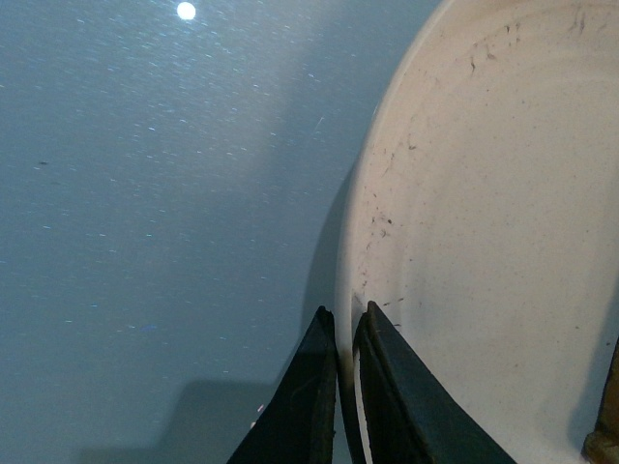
- How distant is the surface at 338,315 from the surface at 264,369 in inches?
- 1.4 inches
- Does the surface at 481,244 lie farther from the camera than the surface at 338,315? (yes/no)
- yes
- how far is the surface at 118,335 from the surface at 196,281 in real life
In inches, please.
- 1.0 inches
- From this vantage point, how far off is the surface at 435,230 in inches?
- 4.4 inches
- What's the distance to the surface at 196,281 from the camera position in inches?
- 4.3 inches
